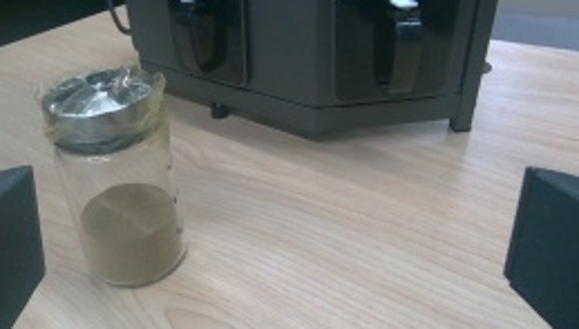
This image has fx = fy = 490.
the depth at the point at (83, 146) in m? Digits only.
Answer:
0.226
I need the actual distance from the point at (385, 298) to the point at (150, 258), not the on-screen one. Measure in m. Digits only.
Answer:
0.132
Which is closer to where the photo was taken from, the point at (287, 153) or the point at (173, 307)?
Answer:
point at (173, 307)
